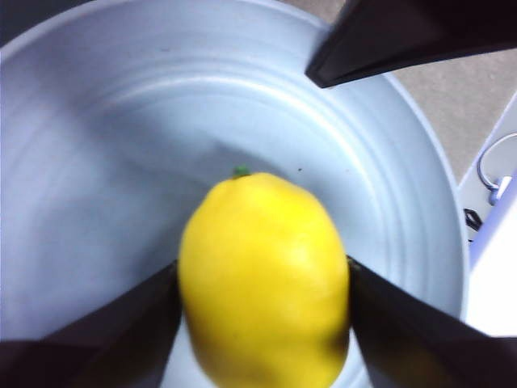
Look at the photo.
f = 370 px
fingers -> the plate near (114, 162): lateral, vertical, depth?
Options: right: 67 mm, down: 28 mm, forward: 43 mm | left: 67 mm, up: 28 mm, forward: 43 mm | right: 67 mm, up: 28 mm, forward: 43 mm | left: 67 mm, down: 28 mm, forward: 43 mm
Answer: left: 67 mm, up: 28 mm, forward: 43 mm
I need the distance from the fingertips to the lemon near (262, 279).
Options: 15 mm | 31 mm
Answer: 31 mm
